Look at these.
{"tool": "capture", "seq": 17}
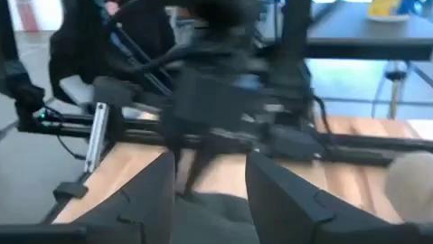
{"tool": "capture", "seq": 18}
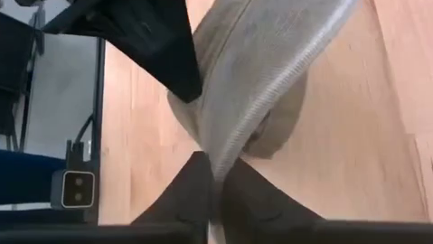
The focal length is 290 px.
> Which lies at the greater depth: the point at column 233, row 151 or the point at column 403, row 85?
point at column 403, row 85
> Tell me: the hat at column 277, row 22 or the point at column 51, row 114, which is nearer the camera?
hat at column 277, row 22
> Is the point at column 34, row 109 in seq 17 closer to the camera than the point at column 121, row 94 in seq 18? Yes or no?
no
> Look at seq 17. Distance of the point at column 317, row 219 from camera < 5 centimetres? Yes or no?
no
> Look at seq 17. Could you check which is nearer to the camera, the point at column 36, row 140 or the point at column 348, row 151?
point at column 348, row 151
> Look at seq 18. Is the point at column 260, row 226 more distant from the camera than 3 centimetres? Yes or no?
yes
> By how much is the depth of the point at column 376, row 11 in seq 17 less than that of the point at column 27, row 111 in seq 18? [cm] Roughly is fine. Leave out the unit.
106
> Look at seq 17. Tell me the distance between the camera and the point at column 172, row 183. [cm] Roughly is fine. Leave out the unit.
9
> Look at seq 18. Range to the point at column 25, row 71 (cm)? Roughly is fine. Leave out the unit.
196
